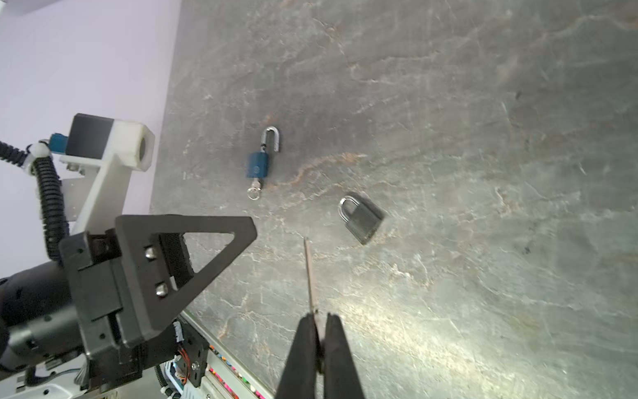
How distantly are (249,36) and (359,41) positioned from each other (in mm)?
240

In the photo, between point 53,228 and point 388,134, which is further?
point 388,134

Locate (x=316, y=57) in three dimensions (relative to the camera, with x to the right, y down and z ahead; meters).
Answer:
(-0.003, -0.181, 0.359)

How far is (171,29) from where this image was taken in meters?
0.692

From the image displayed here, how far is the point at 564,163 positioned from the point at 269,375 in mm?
391

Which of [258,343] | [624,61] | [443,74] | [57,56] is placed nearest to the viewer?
[624,61]

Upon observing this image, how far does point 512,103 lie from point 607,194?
8.5 centimetres

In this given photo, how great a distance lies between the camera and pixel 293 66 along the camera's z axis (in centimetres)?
38.6

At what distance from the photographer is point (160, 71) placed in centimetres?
68.6

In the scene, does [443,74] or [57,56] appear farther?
[57,56]

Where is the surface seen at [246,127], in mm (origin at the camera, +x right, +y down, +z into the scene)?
(-121, -113, 450)

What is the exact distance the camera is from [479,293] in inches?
9.24

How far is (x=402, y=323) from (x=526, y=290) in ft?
0.351

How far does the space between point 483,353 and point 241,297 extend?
1.050 feet

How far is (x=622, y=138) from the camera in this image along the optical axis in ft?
0.600

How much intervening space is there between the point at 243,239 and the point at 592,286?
9.33 inches

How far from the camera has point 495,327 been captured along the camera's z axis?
0.746 feet

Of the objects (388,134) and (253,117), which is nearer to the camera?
(388,134)

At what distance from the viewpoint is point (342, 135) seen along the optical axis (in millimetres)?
327

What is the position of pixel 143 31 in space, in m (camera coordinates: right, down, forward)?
(-0.438, -0.391, 0.652)

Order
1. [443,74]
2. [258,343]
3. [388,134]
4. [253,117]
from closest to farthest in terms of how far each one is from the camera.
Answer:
[443,74] → [388,134] → [258,343] → [253,117]

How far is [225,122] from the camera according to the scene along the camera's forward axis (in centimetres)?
49.3

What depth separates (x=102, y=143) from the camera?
0.191 metres
